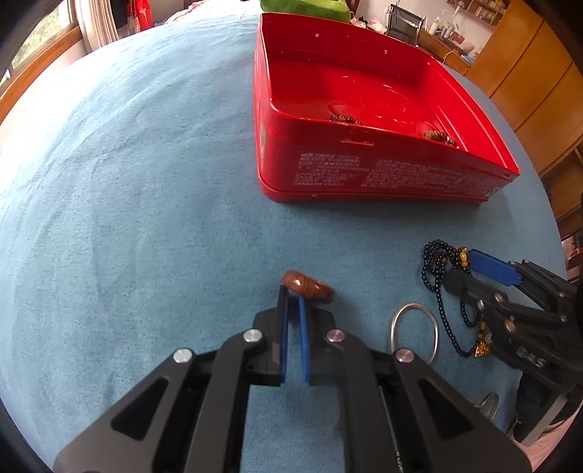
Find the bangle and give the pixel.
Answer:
(308, 286)

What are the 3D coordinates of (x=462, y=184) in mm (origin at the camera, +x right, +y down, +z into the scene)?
(141, -46, 142)

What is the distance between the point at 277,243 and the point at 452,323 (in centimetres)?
15.3

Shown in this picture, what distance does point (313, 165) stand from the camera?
0.113 metres

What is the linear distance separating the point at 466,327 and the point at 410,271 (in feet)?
0.270

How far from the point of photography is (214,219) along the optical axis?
0.444ft

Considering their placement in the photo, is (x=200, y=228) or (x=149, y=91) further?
(x=149, y=91)

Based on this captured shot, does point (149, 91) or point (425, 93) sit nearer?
point (149, 91)

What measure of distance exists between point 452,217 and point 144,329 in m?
0.260

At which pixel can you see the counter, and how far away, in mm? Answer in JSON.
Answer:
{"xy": [145, 204], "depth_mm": 131}

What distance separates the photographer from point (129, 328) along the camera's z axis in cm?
10.2

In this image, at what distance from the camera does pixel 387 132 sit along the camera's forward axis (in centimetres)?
9.2

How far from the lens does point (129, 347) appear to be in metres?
0.098

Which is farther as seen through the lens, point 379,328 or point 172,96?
point 172,96

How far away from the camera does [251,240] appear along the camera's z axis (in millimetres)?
135

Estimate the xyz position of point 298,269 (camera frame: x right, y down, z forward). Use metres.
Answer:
(0.004, 0.017, 0.134)

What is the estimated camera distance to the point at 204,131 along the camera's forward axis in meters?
0.159

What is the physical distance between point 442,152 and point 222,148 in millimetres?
153

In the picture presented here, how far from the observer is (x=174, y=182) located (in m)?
0.140
